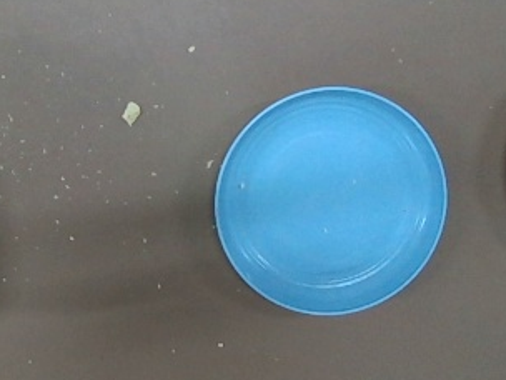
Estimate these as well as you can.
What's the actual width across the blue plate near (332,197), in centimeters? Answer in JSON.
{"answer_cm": 19.8}
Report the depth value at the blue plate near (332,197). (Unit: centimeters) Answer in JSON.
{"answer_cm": 56.6}
